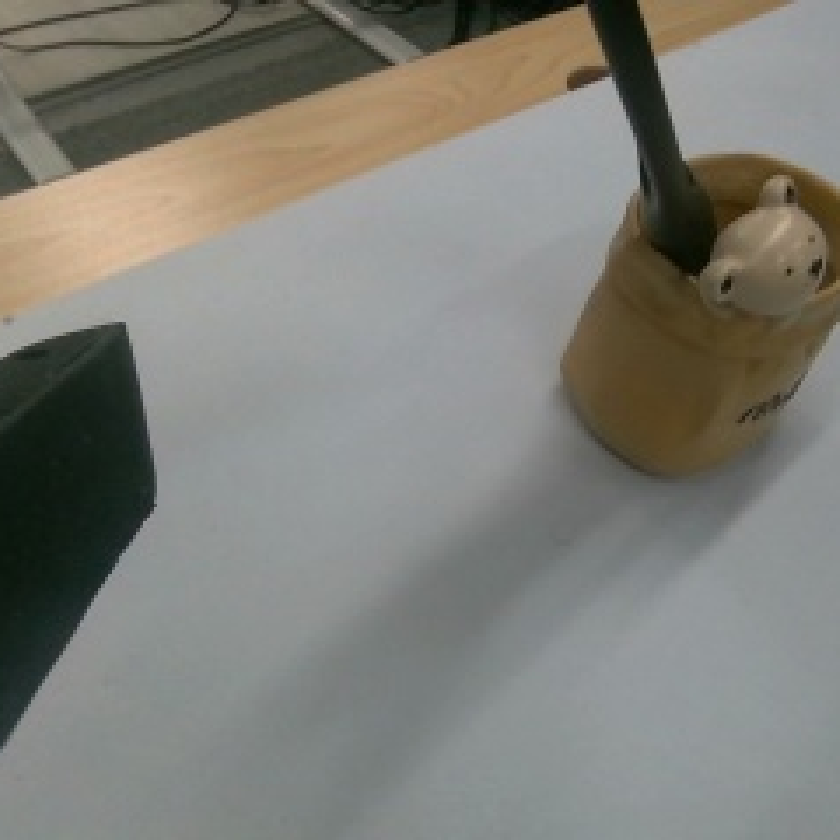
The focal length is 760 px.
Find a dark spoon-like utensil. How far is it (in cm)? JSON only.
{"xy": [677, 201], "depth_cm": 18.8}
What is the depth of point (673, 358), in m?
0.221
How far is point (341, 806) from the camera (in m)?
0.189
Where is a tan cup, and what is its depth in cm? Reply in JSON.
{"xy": [684, 376], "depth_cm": 22.3}
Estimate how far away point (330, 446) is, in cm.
25.6
